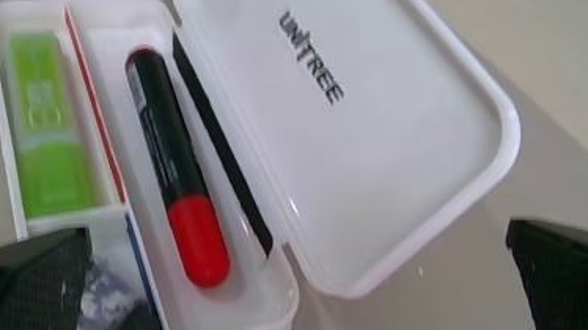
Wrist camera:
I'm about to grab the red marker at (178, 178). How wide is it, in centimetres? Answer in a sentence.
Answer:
The width of the red marker at (178, 178) is 1.7 centimeters.
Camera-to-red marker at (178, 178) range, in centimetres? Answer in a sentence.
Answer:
From the lens, the red marker at (178, 178) is about 24.9 centimeters away.
